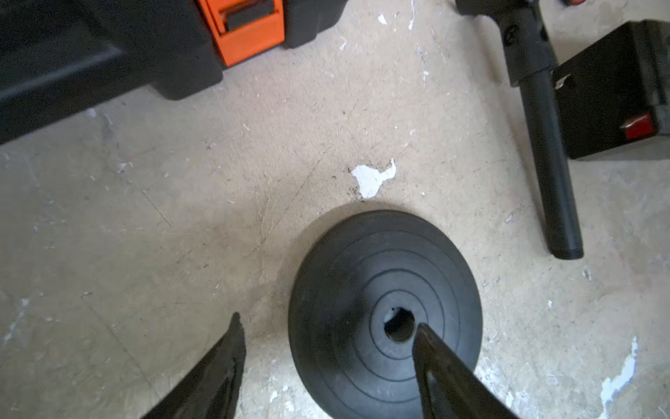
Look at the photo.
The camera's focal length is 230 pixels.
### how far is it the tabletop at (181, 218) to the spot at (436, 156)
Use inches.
Roughly 6.4 inches in a straight line.

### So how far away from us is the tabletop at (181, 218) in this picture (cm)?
Approximately 13.2 centimetres.

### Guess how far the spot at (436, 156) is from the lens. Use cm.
The spot at (436, 156) sits about 16.1 centimetres away.

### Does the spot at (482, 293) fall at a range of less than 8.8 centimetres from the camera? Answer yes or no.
No

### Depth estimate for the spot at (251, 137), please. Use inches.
That's 5.7 inches.

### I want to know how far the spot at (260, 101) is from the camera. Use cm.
14.8 centimetres, roughly.

